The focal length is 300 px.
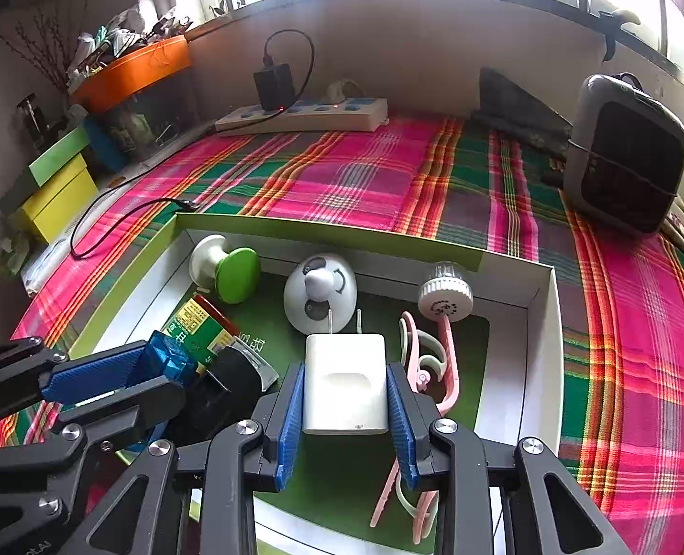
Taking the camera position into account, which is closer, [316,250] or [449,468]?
[449,468]

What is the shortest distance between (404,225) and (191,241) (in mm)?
162

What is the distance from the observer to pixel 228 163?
1.049 feet

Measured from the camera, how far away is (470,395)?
0.384 feet

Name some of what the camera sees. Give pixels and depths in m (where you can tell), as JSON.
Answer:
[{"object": "grey heater", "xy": [626, 154]}, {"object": "translucent blue USB meter", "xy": [167, 359], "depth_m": 0.100}, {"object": "white power strip", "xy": [303, 113], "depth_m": 0.337}, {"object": "white panda-faced gadget", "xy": [320, 294], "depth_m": 0.137}, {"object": "black cable", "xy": [119, 220]}, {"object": "green-and-white spool", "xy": [229, 268], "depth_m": 0.152}]

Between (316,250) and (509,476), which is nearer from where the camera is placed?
(509,476)

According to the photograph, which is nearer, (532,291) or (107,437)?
(107,437)

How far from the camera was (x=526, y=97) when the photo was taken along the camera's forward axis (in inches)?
10.15

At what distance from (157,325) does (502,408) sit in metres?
0.206

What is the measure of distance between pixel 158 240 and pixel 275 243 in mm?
90

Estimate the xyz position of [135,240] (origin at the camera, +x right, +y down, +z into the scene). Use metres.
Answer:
(-0.208, -0.041, 0.243)

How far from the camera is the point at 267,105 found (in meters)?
0.364

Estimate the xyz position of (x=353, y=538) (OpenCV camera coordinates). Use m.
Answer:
(0.005, 0.103, 0.083)

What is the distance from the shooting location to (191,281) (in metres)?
0.189

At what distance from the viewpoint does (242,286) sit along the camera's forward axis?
0.163 m

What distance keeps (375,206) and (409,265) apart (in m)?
0.086

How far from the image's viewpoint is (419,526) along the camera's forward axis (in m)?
0.076

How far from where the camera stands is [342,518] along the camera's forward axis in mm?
89
